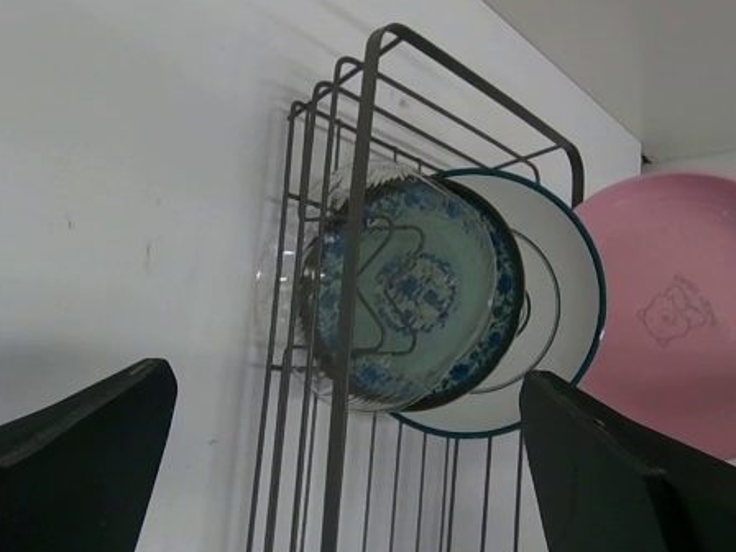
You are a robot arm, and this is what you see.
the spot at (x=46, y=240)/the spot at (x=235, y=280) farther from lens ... The spot at (x=235, y=280)
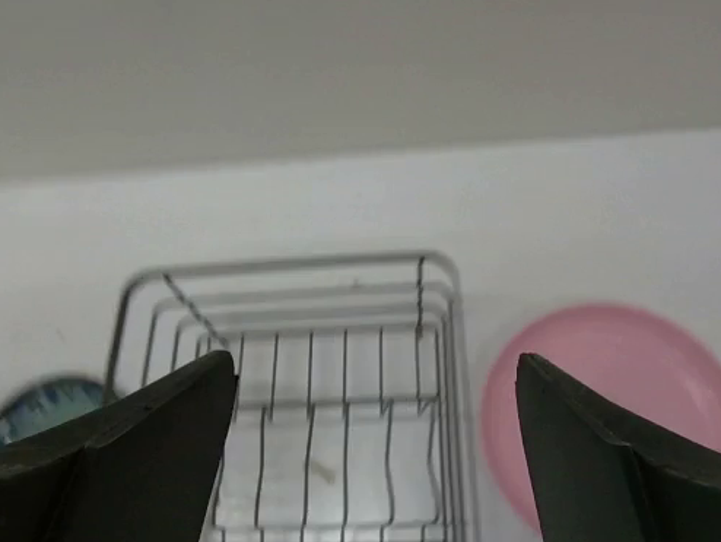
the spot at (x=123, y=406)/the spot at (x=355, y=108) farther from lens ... The spot at (x=355, y=108)
